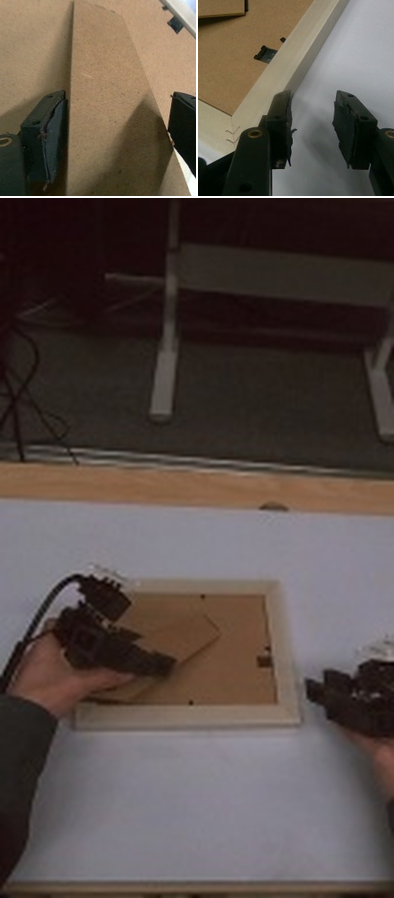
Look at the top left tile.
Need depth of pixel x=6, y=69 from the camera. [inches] around 4.7 in
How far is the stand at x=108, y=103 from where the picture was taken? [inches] around 3.7 in
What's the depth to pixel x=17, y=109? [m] around 0.103 m
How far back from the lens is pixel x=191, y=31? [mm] around 190 mm
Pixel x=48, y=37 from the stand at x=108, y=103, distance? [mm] around 69 mm
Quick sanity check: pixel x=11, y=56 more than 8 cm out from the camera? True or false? true
